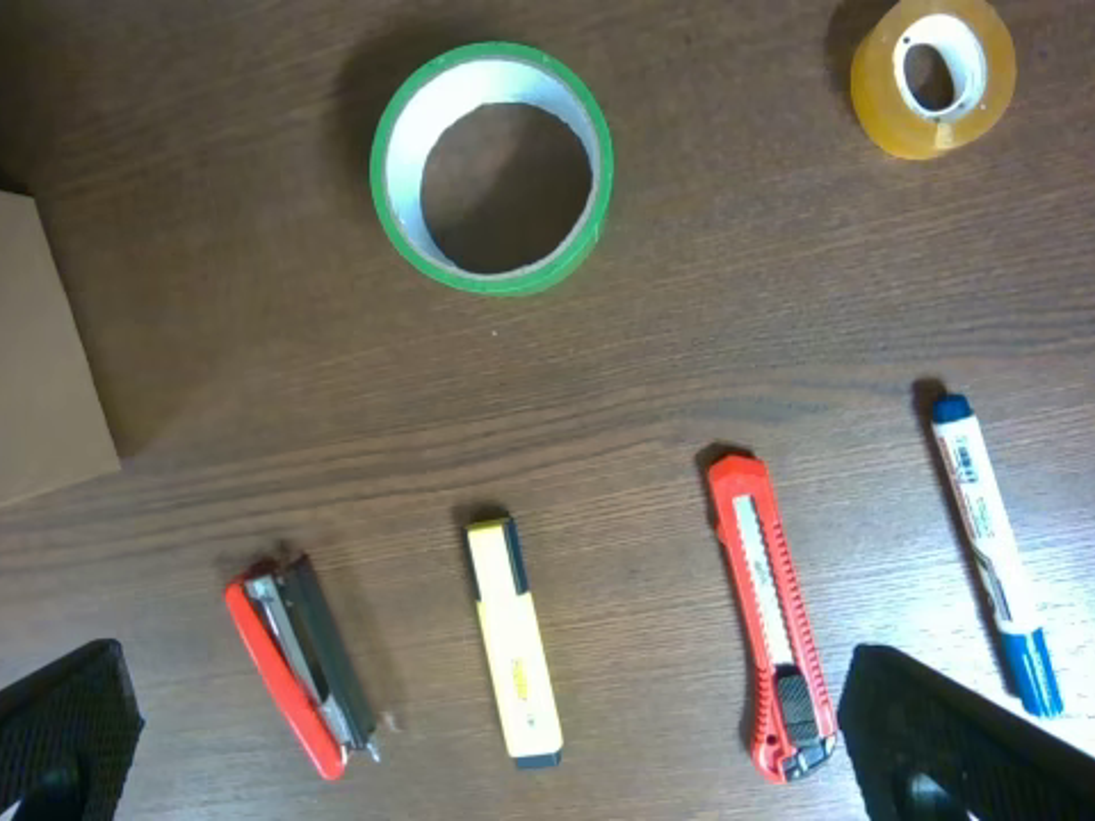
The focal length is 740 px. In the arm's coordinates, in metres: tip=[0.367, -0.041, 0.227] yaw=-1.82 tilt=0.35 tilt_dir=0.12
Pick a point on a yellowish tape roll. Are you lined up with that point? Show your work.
Yellowish tape roll: pixel (934, 74)
Where the gripper would land: (566, 433)
Offset right in the picture ≈ 0.143 m
Offset up in the picture ≈ 0.146 m
Picture right, in the arm's axes = (cos(yaw), sin(yaw)) = (cos(-1.82), sin(-1.82)) = (-0.247, -0.969)
Picture up, in the arm's axes = (-sin(yaw), cos(yaw)) = (0.969, -0.247)
Move = offset right × picture right + offset up × picture up = 0.143 × (-0.247, -0.969) + 0.146 × (0.969, -0.247) = (0.106, -0.175) m
Goal = tip + move = (0.367, -0.041) + (0.106, -0.175) = (0.473, -0.216) m
Length of the move = √(0.106² + (-0.175)²) = 0.205 m
Lined up (within 0.02 m)? 0.205 ≥ 0.02, so no
